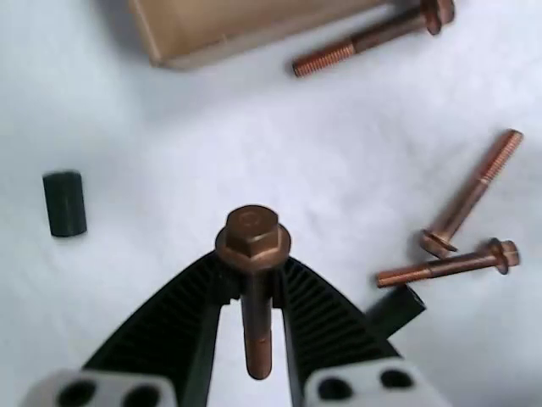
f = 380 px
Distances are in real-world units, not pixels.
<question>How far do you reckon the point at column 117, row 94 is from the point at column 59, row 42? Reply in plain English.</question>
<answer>The actual distance between the point at column 117, row 94 and the point at column 59, row 42 is close to 3.8 centimetres.</answer>
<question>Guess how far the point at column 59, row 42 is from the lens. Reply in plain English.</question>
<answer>From the lens, the point at column 59, row 42 is about 19.8 centimetres away.</answer>
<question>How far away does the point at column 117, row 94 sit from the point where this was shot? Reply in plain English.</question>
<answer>The point at column 117, row 94 sits 20.4 centimetres from the camera.</answer>
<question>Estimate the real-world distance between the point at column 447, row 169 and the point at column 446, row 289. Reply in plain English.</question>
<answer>From the point at column 447, row 169 to the point at column 446, row 289 it is 7.2 centimetres.</answer>
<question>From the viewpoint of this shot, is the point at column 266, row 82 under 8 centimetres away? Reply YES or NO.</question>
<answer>NO</answer>
